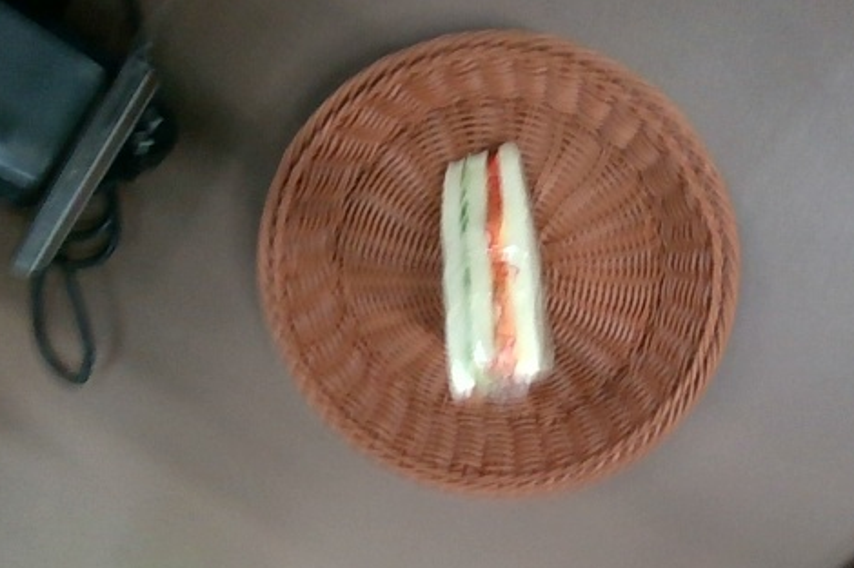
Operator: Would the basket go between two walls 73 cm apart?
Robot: yes
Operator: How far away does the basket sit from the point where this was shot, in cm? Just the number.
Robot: 47.2
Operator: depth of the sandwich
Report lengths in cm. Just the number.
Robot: 39.4
